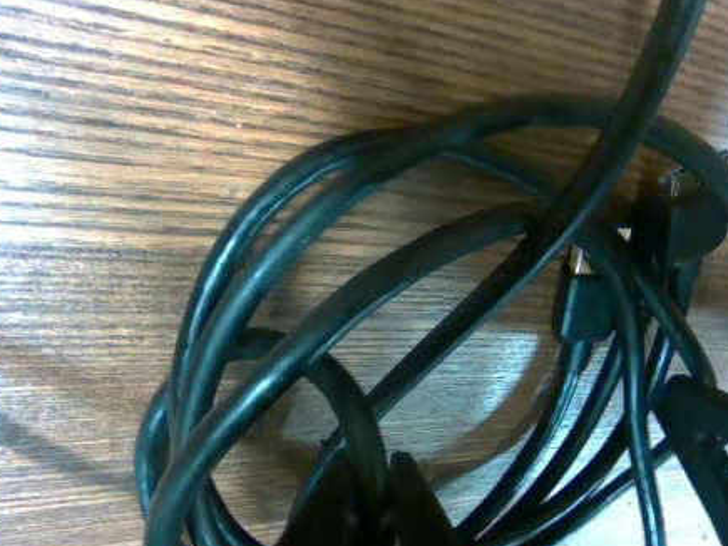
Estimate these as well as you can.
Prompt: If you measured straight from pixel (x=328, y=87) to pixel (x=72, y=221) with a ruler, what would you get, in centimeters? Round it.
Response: 5 centimeters.

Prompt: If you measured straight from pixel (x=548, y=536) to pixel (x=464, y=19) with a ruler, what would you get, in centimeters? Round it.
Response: 15 centimeters.

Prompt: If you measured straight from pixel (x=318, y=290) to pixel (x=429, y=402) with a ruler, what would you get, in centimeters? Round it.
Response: 5 centimeters.

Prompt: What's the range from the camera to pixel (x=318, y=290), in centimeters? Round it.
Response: 12 centimeters.

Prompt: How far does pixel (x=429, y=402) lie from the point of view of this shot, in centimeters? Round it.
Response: 14 centimeters.

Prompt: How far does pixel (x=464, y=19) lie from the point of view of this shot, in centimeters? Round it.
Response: 10 centimeters.

